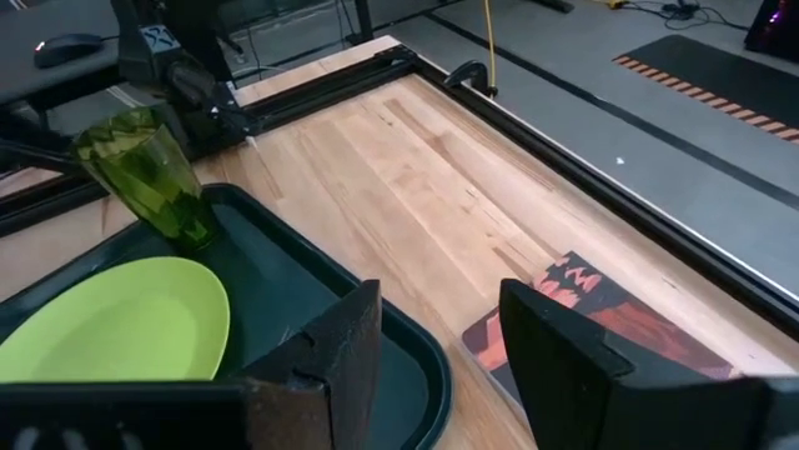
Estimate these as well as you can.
[request] How much more forward travel do the fingers need to be level with the translucent green cup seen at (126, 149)?
[reply] Around 31.4 cm.
[request] Say whether the arm needs to shift left or right to align with the translucent green cup.
[reply] Left.
